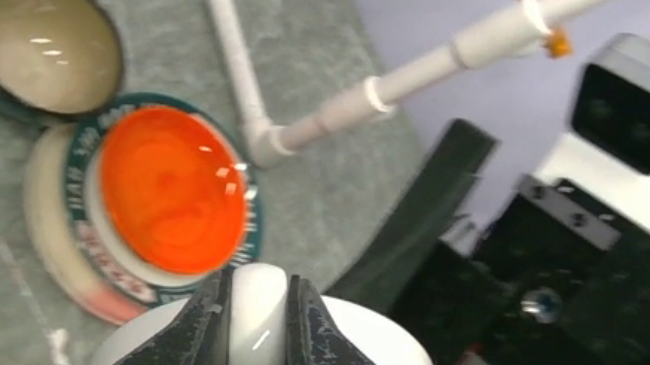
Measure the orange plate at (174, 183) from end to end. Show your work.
Physical size ≈ 14.6 cm
Edge pixels: (172, 109), (172, 271)
Apparent size = 271 − 109 = 162 px
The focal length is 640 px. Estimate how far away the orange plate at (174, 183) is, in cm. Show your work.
Depth = focal length × physical size / apparent size = 640 × 14.6 / 162 = 57.7 cm
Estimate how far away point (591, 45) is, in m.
0.764
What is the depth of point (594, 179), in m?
0.263
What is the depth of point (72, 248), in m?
0.499
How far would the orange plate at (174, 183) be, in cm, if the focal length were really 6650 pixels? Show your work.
Depth = focal length × physical size / apparent size = 6650 × 14.6 / 162 = 599.3 cm
